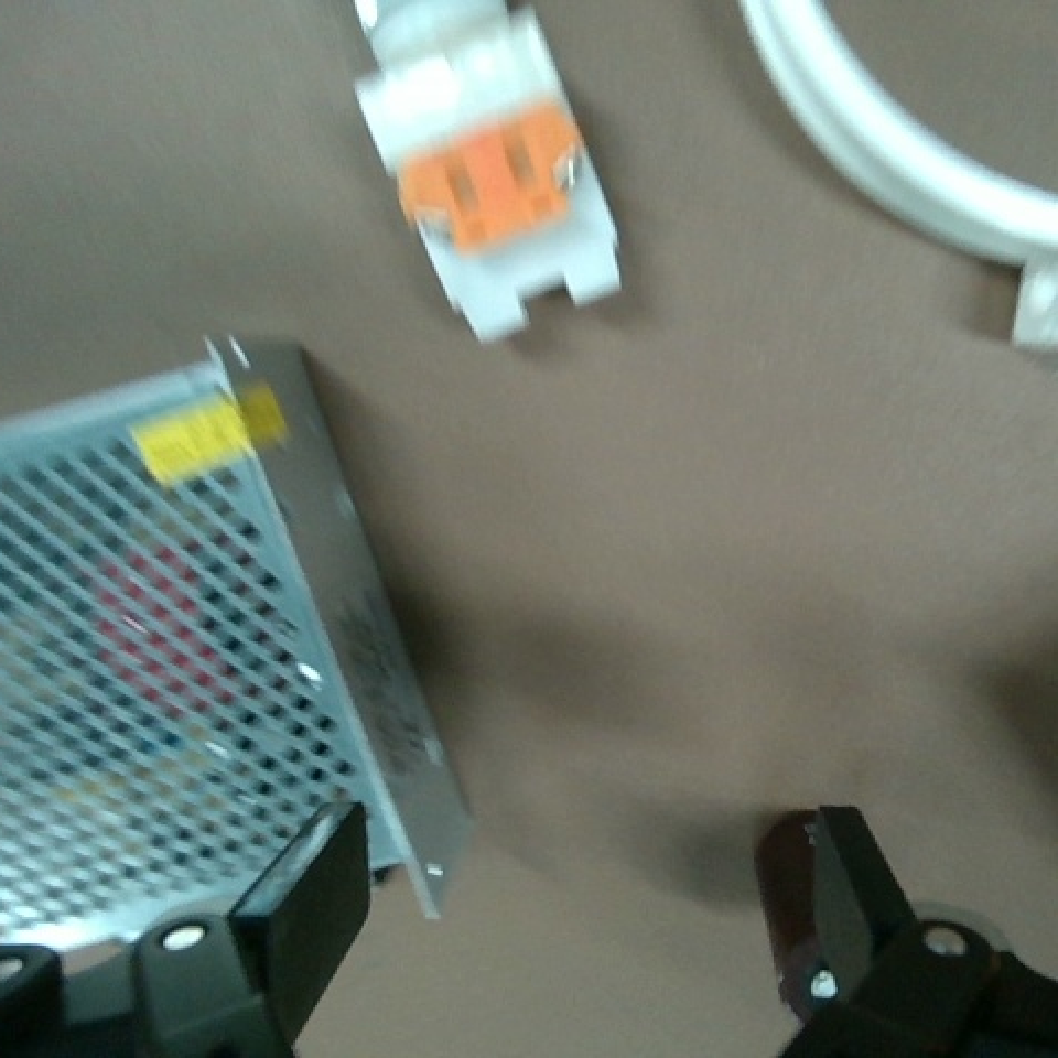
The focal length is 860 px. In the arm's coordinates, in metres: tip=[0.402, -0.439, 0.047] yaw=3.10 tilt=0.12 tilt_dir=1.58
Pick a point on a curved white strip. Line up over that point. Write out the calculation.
Curved white strip: at (937, 188)
Going straight down, the gripper lands at: (601, 744)
Offset right in the image ≈ 0.068 m
Offset up in the image ≈ 0.126 m
Image right, in the arm's axes = (cos(yaw), sin(yaw)) = (cos(3.10), sin(3.10)) = (-0.999, 0.042)
Image up, in the arm's axes = (-sin(yaw), cos(yaw)) = (-0.042, -0.999)
Move = offset right * image right + offset up * image up = 0.068 * (-0.999, 0.042) + 0.126 * (-0.042, -0.999) = (-0.073, -0.123) m
New position = tip + move = (0.402, -0.439) + (-0.073, -0.123) = (0.329, -0.562) m
Length of the move = sqrt((-0.073)^2 + (-0.123)^2) = 0.143 m
Lined up already (within 0.02 m)? 0.143 >= 0.02, so no
